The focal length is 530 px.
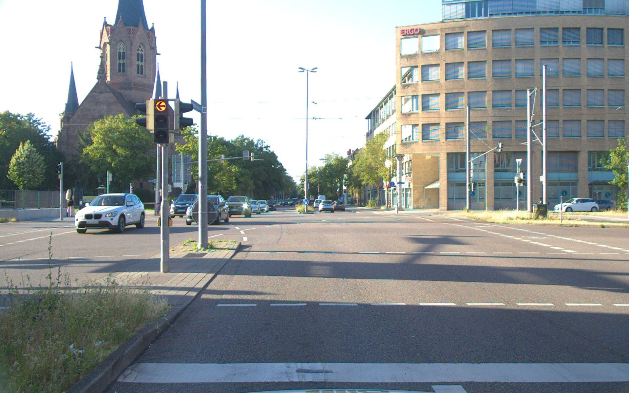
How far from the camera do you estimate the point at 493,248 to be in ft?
48.1

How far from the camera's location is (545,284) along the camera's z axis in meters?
9.06

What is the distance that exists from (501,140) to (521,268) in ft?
185

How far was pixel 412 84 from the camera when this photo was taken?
219 feet

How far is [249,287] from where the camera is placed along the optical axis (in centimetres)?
863

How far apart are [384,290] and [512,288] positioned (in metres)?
2.14

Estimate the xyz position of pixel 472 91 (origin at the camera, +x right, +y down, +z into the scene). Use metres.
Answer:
(18.68, -11.83, 64.58)

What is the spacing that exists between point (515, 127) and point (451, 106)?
26.1 feet

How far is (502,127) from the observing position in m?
64.1

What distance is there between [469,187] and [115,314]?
189ft

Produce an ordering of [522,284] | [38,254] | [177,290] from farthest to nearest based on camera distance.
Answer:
[38,254] > [522,284] > [177,290]

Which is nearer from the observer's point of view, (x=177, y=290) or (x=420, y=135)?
(x=177, y=290)

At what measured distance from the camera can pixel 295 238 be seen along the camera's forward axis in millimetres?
17769

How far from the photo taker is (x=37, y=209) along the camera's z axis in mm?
39212

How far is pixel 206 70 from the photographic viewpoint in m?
14.1

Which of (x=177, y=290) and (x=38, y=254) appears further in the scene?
(x=38, y=254)

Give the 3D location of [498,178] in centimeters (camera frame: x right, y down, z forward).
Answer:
(2171, -170, 6435)

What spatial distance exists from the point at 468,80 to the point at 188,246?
56399mm

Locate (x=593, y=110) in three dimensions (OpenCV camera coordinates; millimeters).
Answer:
(32831, -9460, 63425)

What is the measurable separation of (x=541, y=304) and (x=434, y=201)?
70.8 m

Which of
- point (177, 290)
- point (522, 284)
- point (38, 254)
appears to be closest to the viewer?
point (177, 290)

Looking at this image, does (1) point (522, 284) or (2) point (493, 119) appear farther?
(2) point (493, 119)

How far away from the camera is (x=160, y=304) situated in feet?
22.5
